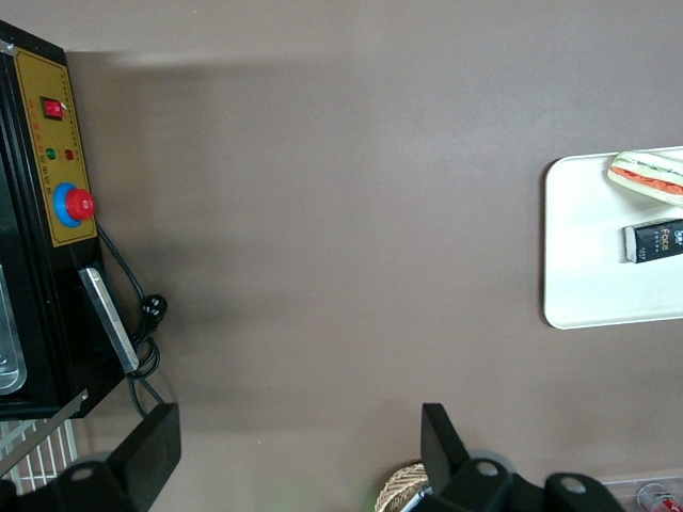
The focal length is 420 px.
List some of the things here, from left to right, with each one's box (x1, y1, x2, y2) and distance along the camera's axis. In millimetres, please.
- white wire rack: [0, 390, 88, 494], 635 mm
- wicker basket: [375, 463, 431, 512], 653 mm
- white tray: [544, 154, 683, 329], 623 mm
- sandwich: [607, 151, 683, 207], 542 mm

